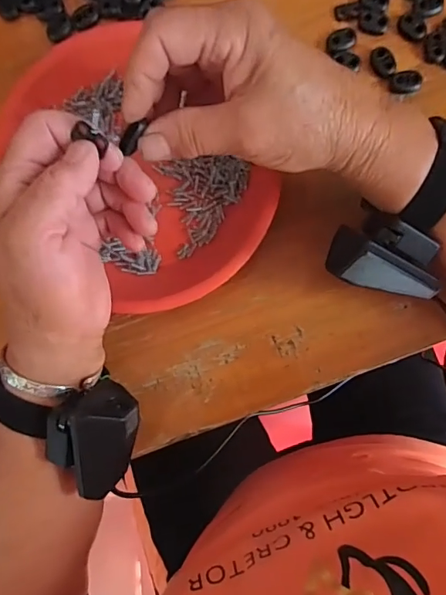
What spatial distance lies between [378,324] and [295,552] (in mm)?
167

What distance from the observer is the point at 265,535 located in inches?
10.95

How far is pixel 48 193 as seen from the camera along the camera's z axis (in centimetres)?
22.7

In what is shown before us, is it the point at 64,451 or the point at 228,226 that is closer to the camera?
the point at 64,451

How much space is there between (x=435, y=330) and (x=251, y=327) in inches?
5.13

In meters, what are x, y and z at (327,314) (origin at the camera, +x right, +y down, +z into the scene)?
(0.076, 0.014, 0.340)

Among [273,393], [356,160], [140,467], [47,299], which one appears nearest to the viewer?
[47,299]

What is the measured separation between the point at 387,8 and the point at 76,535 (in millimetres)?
423

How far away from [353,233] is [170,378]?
15.8 cm

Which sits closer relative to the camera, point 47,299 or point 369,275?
point 47,299

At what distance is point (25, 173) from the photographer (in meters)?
0.239

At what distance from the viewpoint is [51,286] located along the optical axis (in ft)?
0.755

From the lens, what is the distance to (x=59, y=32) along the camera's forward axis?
37.7 cm

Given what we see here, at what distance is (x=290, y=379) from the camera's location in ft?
1.084

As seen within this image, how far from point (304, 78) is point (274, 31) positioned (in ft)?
0.078

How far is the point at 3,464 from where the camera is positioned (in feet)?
0.869

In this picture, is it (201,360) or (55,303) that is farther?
(201,360)

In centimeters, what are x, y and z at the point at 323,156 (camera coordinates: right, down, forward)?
(5.3, -7.1, 25.6)

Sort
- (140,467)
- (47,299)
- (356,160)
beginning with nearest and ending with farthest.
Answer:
(47,299) → (356,160) → (140,467)

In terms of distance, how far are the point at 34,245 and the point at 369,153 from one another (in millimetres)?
174

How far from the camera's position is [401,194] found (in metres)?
0.264

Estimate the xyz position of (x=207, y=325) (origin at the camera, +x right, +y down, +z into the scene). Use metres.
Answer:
(-0.011, 0.022, 0.342)

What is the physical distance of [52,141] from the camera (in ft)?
0.803
